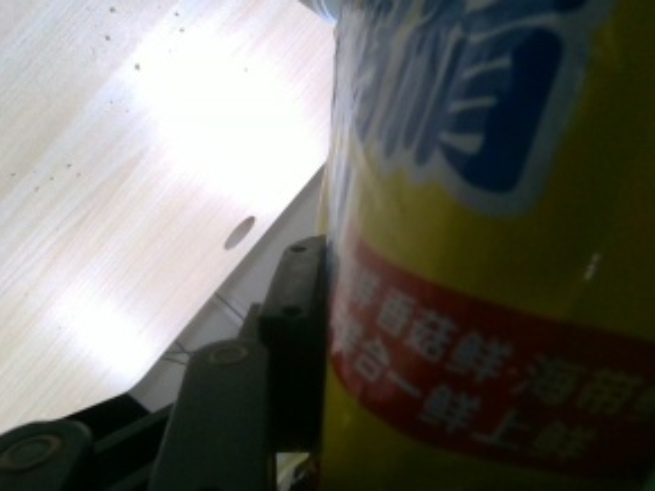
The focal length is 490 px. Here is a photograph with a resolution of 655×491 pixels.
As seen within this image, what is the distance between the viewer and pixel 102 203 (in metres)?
0.273

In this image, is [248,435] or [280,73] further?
[280,73]

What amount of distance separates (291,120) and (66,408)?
294mm

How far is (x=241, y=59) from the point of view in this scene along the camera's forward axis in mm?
288

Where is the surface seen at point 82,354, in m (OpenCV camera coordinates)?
(-0.177, 0.079, 0.365)

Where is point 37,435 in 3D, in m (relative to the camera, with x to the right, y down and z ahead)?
(-0.038, 0.025, 0.065)

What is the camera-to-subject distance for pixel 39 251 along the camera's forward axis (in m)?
0.256

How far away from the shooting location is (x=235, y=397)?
0.070 metres

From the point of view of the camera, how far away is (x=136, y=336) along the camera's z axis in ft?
1.383

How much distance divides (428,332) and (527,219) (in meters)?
0.016

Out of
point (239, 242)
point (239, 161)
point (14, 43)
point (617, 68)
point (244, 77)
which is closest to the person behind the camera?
point (617, 68)

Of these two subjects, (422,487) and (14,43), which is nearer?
(422,487)

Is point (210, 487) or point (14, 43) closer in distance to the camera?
point (210, 487)

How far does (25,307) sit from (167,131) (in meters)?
0.124

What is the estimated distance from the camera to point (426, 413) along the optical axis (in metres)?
0.055

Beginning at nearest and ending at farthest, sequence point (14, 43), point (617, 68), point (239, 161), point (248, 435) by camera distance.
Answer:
point (617, 68) < point (248, 435) < point (14, 43) < point (239, 161)

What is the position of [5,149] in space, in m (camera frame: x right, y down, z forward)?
(-0.128, -0.038, 0.202)

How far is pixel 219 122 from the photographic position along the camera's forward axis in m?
0.312

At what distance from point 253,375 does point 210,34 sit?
0.227 metres

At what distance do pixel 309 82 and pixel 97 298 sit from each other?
0.709 ft

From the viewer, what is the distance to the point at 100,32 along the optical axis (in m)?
0.202

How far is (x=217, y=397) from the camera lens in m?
0.070

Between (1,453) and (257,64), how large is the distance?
27.9 centimetres
